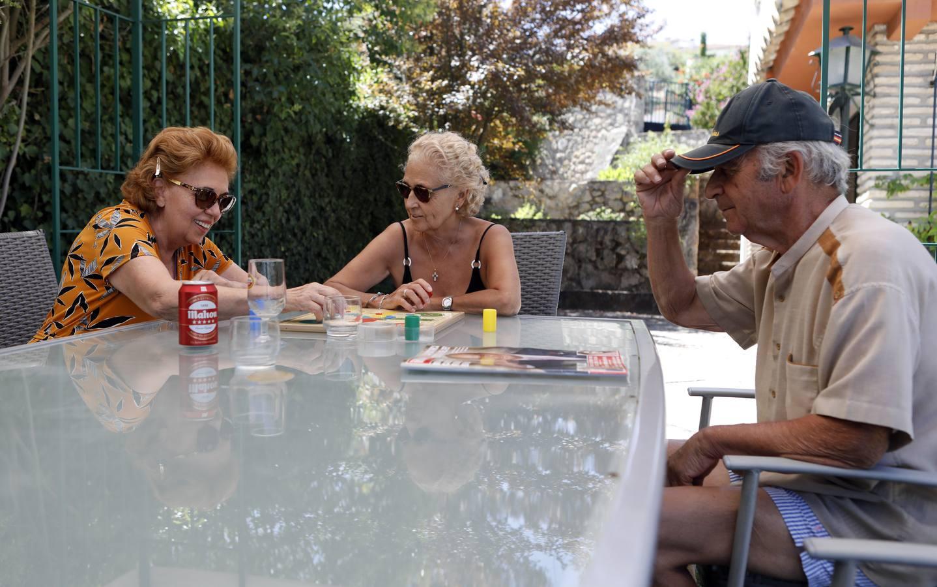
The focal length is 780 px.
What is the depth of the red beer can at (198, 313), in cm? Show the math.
Edges: (198, 280), (198, 346)
Real size: about 17.2 cm
Size in the image = 346 - 280 = 66 px
Depth = focal length * real size / size in the image = 780 * 17.2 / 66 = 203.3 cm
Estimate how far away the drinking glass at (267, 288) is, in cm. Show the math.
Edges: (267, 258), (267, 319)
Real size: about 16.6 cm
Size in the image = 319 - 258 = 61 px
Depth = focal length * real size / size in the image = 780 * 16.6 / 61 = 212.3 cm
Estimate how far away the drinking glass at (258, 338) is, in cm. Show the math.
Edges: (253, 315), (253, 368)
Real size: about 12.4 cm
Size in the image = 368 - 315 = 53 px
Depth = focal length * real size / size in the image = 780 * 12.4 / 53 = 182.5 cm
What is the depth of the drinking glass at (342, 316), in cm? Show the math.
Edges: (342, 295), (342, 337)
Real size: about 12.5 cm
Size in the image = 337 - 295 = 42 px
Depth = focal length * real size / size in the image = 780 * 12.5 / 42 = 232.1 cm
